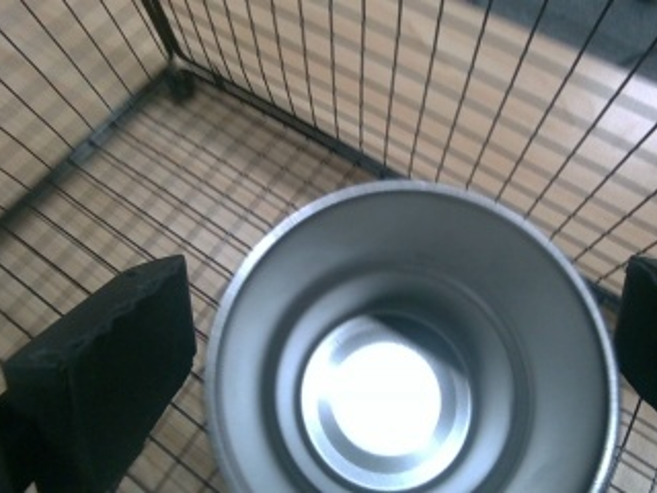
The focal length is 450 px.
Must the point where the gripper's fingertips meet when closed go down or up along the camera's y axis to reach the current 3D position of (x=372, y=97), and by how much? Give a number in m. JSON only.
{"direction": "up", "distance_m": 0.081}

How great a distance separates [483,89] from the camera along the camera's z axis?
22.2cm

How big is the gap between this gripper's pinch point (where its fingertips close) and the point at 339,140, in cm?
11.0

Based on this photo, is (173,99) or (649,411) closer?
(649,411)

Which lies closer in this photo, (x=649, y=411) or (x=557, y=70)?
(x=649, y=411)

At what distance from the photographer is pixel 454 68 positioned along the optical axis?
22.8 centimetres

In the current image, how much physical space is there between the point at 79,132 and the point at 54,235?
5.6cm

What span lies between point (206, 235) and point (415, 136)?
0.350 feet

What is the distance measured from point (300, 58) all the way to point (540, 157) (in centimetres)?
13.2

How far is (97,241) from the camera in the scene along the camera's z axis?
0.202m

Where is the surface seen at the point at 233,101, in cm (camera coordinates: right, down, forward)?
(-4.7, -7.2, 22.6)

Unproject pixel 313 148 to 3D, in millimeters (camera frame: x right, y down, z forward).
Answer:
(-7, -46, 211)

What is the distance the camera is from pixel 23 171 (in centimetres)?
21.9

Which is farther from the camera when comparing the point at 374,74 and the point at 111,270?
the point at 374,74

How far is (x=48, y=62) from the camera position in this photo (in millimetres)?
248

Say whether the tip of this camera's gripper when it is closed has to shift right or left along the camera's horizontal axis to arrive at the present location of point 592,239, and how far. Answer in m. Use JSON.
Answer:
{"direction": "right", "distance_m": 0.098}

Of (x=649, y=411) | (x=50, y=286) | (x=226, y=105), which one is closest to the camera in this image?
(x=649, y=411)

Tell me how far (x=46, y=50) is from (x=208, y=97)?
0.329ft

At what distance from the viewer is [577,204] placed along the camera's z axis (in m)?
0.193

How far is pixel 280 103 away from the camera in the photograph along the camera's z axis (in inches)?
8.83

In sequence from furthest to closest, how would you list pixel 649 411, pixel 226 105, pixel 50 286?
pixel 226 105 > pixel 50 286 > pixel 649 411

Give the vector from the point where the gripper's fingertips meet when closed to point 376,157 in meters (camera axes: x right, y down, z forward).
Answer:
(0.005, -0.048, 0.096)

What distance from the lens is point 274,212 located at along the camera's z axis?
0.657 ft

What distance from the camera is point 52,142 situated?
225 mm

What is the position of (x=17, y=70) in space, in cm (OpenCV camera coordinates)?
(-16.2, -9.2, 24.5)

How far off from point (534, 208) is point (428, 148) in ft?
0.185

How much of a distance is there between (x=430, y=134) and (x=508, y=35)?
0.081 metres
